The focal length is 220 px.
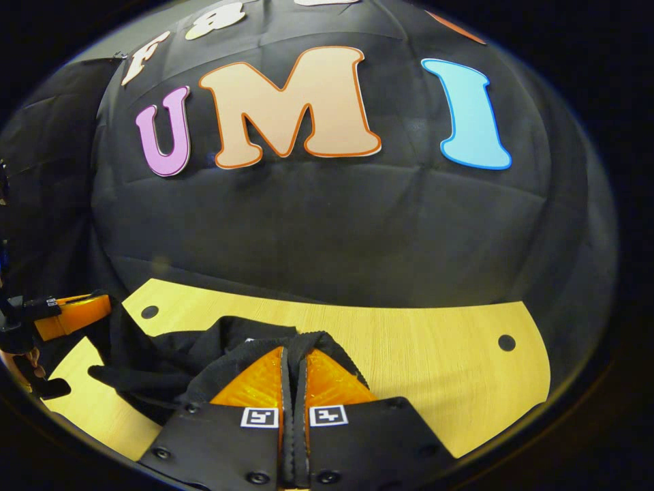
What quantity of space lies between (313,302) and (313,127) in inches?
17.23

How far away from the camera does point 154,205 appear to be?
499mm

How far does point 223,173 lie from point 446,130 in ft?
1.550

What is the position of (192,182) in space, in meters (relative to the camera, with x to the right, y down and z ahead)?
(-0.321, -0.188, 0.465)

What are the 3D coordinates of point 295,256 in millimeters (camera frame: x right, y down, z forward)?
(-70, 26, 498)

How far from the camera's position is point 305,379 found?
88 millimetres

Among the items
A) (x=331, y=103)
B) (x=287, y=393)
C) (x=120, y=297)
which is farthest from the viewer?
(x=120, y=297)

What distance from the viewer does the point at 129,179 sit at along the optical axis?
0.470 meters

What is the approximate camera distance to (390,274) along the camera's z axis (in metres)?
0.465

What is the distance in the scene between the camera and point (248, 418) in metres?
0.050

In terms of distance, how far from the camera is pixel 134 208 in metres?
0.517

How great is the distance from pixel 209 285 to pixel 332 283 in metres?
0.370

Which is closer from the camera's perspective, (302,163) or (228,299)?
(302,163)

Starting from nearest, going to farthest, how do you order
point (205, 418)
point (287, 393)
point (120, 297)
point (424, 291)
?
point (205, 418), point (287, 393), point (424, 291), point (120, 297)

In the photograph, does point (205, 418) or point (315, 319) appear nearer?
point (205, 418)

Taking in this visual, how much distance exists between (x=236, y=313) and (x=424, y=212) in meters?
0.448

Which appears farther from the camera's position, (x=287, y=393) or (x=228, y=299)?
(x=228, y=299)

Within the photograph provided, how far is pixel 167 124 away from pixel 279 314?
24.04 inches

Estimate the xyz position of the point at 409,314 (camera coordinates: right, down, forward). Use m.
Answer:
(0.176, 0.153, 0.426)

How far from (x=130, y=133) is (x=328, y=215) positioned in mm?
671

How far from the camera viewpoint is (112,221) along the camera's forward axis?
1.853 feet

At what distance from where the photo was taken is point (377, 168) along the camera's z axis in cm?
38.9

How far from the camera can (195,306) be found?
0.429 meters
